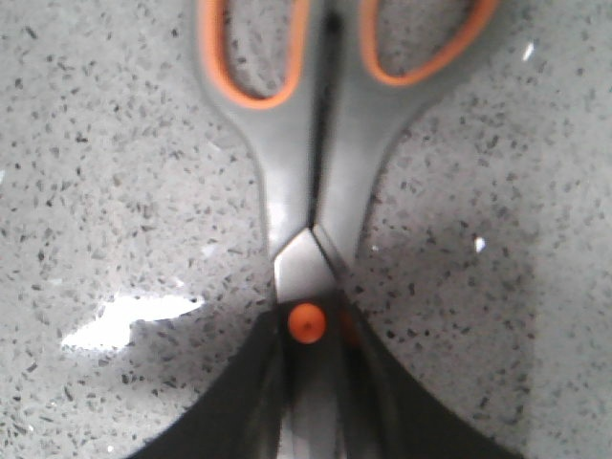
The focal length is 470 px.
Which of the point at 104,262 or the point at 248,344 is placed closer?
the point at 248,344

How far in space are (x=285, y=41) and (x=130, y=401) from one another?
0.102 metres

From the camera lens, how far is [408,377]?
0.083 meters

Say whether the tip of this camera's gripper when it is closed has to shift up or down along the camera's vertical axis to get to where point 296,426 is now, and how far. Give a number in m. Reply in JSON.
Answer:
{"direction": "down", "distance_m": 0.018}

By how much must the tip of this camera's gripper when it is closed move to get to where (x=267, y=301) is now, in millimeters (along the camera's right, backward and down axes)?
(-12, -8, -10)

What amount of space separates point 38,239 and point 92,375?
0.126 feet

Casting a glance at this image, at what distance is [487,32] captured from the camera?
0.380 ft

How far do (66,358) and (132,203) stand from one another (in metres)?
0.045

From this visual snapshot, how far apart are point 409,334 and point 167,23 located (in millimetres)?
101

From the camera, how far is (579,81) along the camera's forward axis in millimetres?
121

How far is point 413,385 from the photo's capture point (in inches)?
3.14

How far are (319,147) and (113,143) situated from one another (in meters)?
0.054

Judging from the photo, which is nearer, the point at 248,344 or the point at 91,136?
the point at 248,344

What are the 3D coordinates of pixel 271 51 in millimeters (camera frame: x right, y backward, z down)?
(-8, -119, -42)

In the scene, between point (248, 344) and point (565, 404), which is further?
point (565, 404)

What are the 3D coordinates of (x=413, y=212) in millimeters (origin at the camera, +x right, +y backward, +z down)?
(29, -123, -1)

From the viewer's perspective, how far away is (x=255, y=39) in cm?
11.9

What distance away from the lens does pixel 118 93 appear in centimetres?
12.2

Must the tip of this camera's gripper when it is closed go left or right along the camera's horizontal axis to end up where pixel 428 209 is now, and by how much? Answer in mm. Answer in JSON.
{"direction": "right", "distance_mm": 30}

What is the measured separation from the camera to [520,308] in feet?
0.407

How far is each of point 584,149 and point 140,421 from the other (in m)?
0.136

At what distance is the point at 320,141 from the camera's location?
0.379 ft

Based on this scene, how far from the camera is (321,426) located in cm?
11.4

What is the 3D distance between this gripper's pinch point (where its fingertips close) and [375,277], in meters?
0.024

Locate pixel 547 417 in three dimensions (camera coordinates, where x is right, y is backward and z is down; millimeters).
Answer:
(64, -125, 52)
